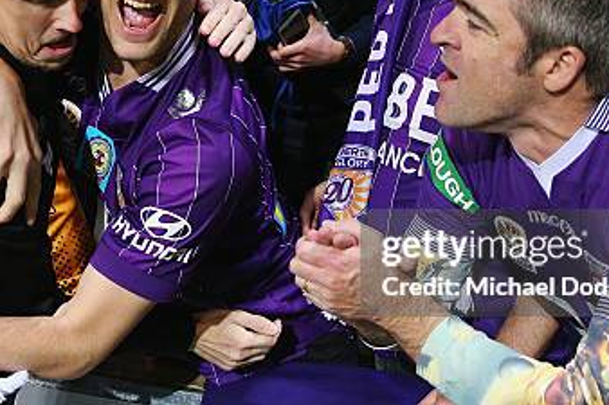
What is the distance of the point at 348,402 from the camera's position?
2216 mm

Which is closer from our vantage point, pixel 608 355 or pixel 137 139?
pixel 608 355

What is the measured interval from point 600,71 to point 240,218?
77 cm

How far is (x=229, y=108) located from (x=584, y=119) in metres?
0.68

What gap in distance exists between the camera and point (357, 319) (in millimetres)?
1991

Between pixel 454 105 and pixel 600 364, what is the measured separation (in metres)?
0.53

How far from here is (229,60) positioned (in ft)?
7.54

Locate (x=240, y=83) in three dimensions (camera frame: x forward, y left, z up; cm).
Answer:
(228, 13, 24)

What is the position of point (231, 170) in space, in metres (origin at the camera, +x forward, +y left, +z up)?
(2.10, 0.14, 0.06)

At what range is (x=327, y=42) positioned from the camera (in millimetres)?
2777

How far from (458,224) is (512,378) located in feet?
1.45

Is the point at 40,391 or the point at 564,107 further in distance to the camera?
the point at 40,391

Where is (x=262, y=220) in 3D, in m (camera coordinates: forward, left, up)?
(2.34, 0.09, -0.04)

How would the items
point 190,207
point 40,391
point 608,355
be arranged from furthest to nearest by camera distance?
point 40,391 → point 190,207 → point 608,355

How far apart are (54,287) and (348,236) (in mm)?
721

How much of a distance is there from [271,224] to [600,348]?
830 millimetres

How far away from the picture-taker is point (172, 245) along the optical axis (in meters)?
2.09

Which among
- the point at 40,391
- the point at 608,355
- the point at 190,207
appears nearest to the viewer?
the point at 608,355

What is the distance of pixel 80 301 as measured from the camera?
213 centimetres

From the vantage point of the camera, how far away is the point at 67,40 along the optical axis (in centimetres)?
222

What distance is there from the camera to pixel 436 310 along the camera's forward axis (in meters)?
1.93

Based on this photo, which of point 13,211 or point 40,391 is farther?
point 40,391

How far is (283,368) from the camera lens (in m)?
2.32
